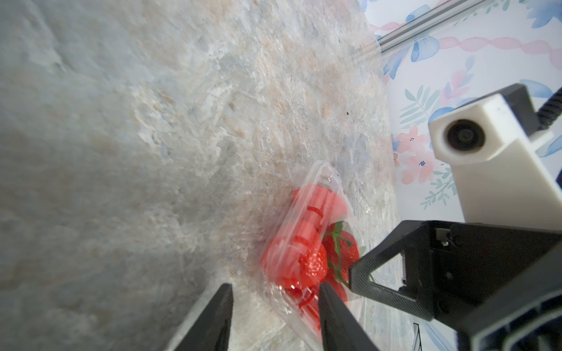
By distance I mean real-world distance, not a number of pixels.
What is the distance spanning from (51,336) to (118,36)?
10.8cm

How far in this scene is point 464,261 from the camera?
0.134m

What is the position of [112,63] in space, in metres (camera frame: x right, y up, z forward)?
(-0.069, 0.046, 0.083)

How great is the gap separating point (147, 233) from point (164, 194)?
1.7cm

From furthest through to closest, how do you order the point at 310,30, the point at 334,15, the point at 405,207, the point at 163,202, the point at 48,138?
the point at 405,207 → the point at 334,15 → the point at 310,30 → the point at 163,202 → the point at 48,138

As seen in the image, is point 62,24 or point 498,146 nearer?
point 62,24

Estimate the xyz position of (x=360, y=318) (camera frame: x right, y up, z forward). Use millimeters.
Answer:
(104, -163, 242)

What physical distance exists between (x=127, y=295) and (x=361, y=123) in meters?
0.353

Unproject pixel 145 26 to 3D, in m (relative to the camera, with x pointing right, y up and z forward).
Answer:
(-0.063, 0.069, 0.094)

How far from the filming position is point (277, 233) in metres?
0.137

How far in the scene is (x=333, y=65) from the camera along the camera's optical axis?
0.271 metres

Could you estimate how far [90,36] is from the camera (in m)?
0.078

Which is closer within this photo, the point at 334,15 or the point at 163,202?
the point at 163,202

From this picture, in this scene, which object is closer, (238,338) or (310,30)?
(238,338)

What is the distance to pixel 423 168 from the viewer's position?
515 millimetres

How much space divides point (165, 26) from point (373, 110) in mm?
409

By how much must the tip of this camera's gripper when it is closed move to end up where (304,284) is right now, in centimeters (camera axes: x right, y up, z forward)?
(1.6, -0.6, 1.6)

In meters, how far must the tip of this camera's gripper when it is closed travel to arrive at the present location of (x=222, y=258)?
0.035

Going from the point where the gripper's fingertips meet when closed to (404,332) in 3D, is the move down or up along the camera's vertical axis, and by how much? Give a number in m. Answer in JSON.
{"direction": "down", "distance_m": 0.243}

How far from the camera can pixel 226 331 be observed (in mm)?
83

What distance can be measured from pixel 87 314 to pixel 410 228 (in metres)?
0.189

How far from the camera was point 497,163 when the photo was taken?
0.379 ft

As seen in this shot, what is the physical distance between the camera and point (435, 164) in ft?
1.643

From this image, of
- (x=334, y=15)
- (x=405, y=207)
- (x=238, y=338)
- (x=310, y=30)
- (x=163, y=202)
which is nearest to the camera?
(x=163, y=202)

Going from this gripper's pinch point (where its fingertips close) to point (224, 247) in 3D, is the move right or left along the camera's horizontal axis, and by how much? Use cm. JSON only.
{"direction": "left", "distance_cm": 3.0}

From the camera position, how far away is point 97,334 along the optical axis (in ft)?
0.230

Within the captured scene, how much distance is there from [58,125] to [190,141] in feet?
0.155
